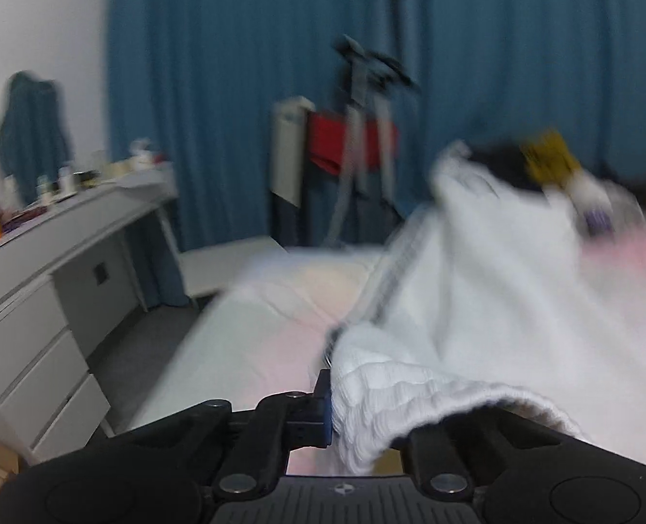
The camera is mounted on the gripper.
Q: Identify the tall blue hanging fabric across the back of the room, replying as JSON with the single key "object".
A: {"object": "curtains"}
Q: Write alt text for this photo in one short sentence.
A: A black gripper holds the ribbed edge of a white garment over a bed in a room with blue curtains.
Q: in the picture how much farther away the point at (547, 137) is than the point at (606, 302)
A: roughly 77.8cm
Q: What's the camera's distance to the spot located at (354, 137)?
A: roughly 132.0cm
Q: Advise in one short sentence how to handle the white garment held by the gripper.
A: Keep a gentle but firm grip on the ribbed edge and lift slowly so the fabric doesn't stretch or snag.
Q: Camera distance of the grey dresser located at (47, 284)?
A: roughly 88.4cm
